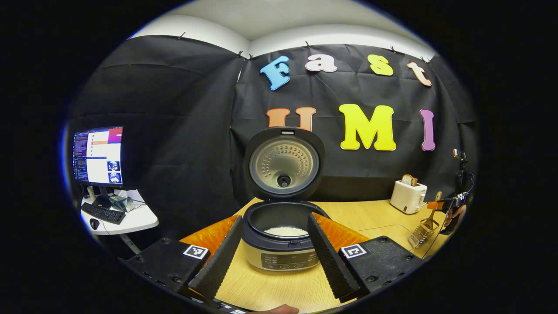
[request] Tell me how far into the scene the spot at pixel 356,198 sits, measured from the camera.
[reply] About 67.5 cm from the camera.
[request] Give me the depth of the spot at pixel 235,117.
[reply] It's 91.2 cm away.
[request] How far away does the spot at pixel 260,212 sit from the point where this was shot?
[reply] Estimated at 34.4 cm.
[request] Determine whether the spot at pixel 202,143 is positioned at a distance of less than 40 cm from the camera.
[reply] no
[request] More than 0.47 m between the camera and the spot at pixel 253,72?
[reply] yes
